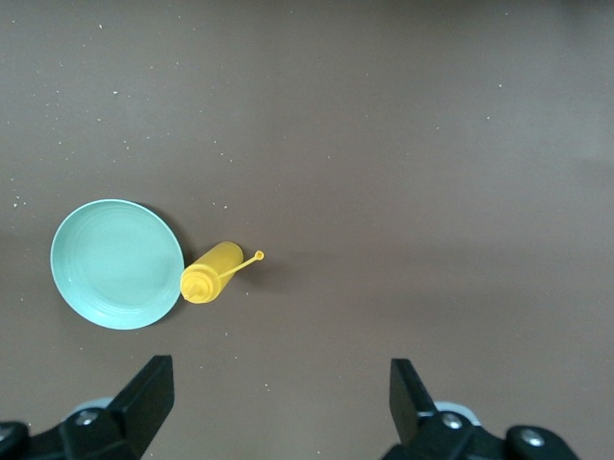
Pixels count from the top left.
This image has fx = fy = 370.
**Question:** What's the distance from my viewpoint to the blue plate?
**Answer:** 22.0 inches

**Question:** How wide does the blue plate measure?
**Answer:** 7.7 inches

